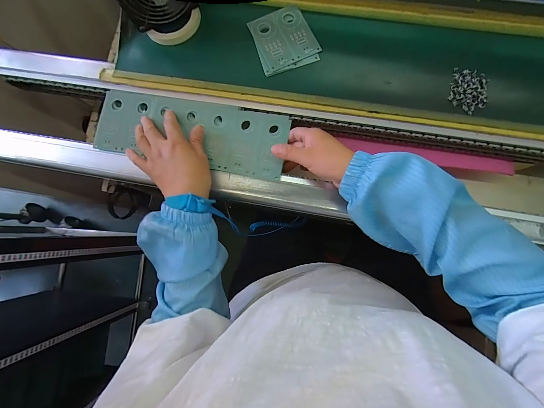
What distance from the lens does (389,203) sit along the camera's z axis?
29.9cm

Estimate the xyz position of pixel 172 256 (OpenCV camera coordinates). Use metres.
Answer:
(-0.132, 0.069, 0.345)

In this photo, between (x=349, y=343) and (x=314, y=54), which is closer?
(x=349, y=343)

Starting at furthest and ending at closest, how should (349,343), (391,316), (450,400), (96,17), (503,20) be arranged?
(96,17) > (503,20) > (391,316) > (349,343) > (450,400)

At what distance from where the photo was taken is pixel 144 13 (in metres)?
0.41

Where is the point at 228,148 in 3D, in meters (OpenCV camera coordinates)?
(-0.067, -0.087, 0.401)

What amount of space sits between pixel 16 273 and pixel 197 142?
1229mm

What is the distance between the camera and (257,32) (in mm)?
427

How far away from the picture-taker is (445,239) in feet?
0.92

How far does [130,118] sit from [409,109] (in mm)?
449

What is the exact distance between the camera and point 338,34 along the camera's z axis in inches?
16.53

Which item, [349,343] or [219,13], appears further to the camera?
[219,13]

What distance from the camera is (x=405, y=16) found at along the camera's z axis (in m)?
0.42

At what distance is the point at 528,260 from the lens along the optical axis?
0.25 m

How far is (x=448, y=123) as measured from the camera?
15.20 inches

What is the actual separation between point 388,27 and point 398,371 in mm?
507

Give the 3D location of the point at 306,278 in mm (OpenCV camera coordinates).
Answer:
(52, 111, 383)

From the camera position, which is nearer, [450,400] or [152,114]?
[450,400]

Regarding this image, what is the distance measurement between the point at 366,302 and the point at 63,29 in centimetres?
95.5

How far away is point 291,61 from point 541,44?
429mm

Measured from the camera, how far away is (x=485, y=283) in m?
0.27

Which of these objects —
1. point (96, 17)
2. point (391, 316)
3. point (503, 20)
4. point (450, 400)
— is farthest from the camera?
point (96, 17)

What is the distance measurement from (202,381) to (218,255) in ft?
0.58
